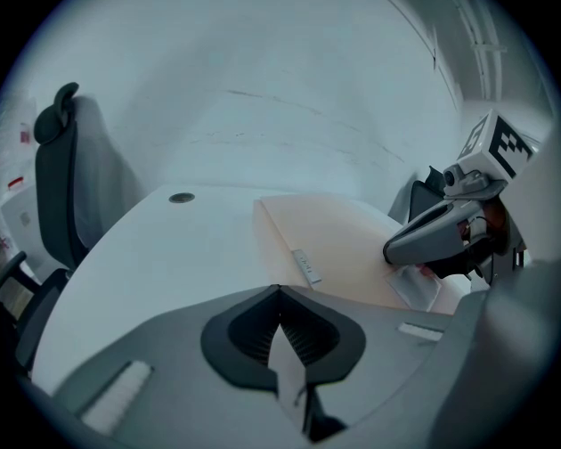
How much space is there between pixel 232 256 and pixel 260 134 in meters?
0.394

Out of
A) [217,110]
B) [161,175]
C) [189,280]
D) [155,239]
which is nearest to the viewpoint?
[189,280]

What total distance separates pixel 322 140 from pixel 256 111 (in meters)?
0.265

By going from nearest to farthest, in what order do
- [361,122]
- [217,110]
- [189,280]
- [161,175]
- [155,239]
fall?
[189,280] < [155,239] < [217,110] < [161,175] < [361,122]

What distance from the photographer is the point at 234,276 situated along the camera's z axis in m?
0.175

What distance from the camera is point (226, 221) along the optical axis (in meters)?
0.272

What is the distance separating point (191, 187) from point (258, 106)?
0.340 m

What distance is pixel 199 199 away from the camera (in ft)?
1.063

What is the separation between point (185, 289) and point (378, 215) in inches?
26.53

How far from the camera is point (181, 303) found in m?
0.122

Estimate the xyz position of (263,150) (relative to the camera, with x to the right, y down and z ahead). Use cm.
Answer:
(-5.9, -25.4, 41.9)

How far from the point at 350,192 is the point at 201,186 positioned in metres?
0.661

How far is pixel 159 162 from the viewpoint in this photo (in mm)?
326

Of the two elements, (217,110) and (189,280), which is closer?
(189,280)

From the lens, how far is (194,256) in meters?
0.183

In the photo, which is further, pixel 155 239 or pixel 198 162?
pixel 198 162

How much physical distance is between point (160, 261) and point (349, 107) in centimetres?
73.9

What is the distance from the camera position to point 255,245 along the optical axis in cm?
23.4

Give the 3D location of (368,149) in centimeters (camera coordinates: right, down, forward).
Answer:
(42.3, -36.0, 52.7)

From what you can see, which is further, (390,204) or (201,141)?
(390,204)

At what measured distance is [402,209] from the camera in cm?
90.4

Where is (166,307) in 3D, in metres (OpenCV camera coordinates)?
(-0.128, 0.095, 0.111)

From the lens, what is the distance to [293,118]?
0.387 m
